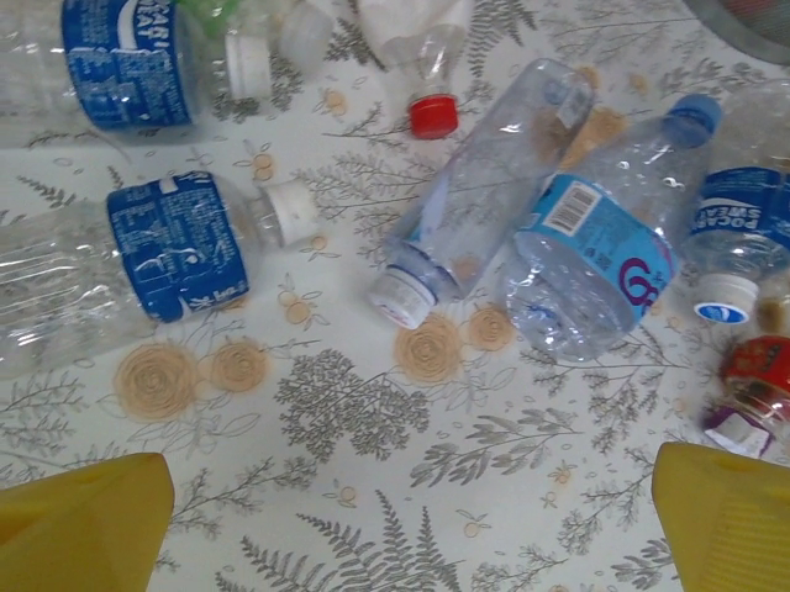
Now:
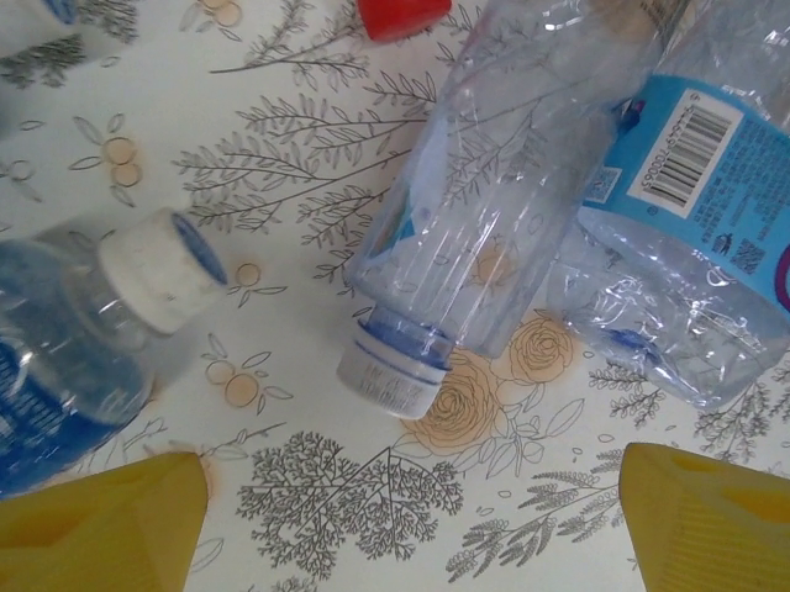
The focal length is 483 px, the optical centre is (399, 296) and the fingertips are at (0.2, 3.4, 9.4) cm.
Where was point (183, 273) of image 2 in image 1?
[306, 206]
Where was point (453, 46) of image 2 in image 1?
[455, 148]
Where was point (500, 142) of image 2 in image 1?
[475, 202]
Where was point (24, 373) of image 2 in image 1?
[227, 222]
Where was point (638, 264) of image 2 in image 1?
[548, 266]
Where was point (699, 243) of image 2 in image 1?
[577, 249]
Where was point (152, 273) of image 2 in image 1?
[292, 202]
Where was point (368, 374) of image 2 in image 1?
[392, 286]
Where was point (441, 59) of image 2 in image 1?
[447, 154]
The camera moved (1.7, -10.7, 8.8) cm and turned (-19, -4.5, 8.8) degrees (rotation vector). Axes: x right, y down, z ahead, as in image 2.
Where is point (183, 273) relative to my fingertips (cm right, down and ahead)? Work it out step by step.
Same point in image 1: (306, 206)
Lens distortion: small
Without the rotation = (306, 206) rotated by (19, 4.5, -8.8) degrees = (309, 41)
Disparity in y = 41 - 273 = -232 px
Pixels from centre = 41 - 296 = -255 px
Depth = (focal length · move down - pixels from centre · move ahead) / disparity = (483 · (-10.7) - (-255) · 8.8) / (-232) = (-5168.1 - (-2244)) / (-232) = -2924.1 / (-232) = 12.6 cm
Right of the camera = (x - centre x) · depth / focal length = (183 - 399) · 12.6 / 483 = -5.6 cm
Down from the camera = (y - centre y) · depth / focal length = (273 - 296) · 12.6 / 483 = -0.6 cm
Offset = (right, down, depth) - fingertips = (-5.6, -0.6, 12.6) - (0.2, 3.4, 9.4) = (-5.8, -4.0, 3.2) cm
Is that point where the fingertips would close? no
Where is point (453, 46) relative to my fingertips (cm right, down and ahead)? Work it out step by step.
Same point in image 1: (455, 148)
Lens distortion: small
Without the rotation = (455, 148) rotated by (19, 4.5, -8.8) degrees = (466, -70)
Disparity in y = -70 - 46 = -116 px
Pixels from centre = -70 - 296 = -366 px
Depth = (focal length · move down - pixels from centre · move ahead) / disparity = (483 · (-10.7) - (-366) · 8.8) / (-116) = (-5168.1 - (-3220.8)) / (-116) = -1947.3 / (-116) = 16.8 cm
Right of the camera = (x - centre x) · depth / focal length = (453 - 399) · 16.8 / 483 = 1.9 cm
Down from the camera = (y - centre y) · depth / focal length = (46 - 296) · 16.8 / 483 = -8.7 cm
Offset = (right, down, depth) - fingertips = (1.9, -8.7, 16.8) - (0.2, 3.4, 9.4) = (1.7, -12.1, 7.4) cm
Is that point where the fingertips would close? no
